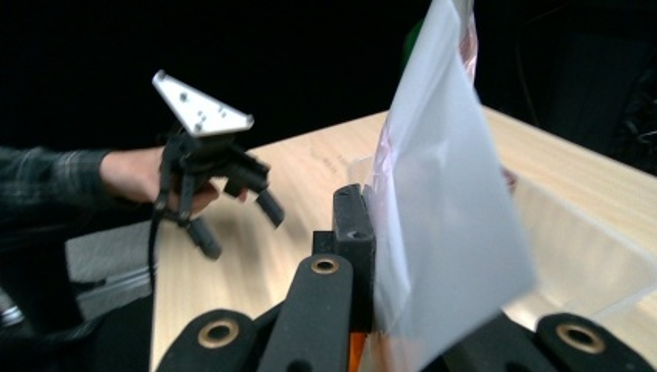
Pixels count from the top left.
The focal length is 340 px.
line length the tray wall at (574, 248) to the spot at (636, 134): 1392 millimetres
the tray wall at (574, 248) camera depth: 268 millimetres
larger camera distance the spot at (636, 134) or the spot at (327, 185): The spot at (636, 134)
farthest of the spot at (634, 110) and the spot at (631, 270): The spot at (634, 110)
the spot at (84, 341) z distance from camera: 390 millimetres
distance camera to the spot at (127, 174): 357 millimetres
